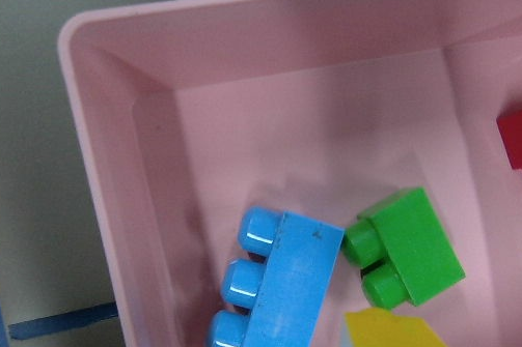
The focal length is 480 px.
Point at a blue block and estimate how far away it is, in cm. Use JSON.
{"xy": [282, 290], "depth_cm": 27.3}
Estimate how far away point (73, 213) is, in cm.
28.4
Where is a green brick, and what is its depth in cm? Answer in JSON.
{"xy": [397, 243], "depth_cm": 28.6}
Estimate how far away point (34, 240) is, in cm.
28.0
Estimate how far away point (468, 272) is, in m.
0.336
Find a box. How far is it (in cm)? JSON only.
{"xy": [310, 100], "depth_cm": 31.2}
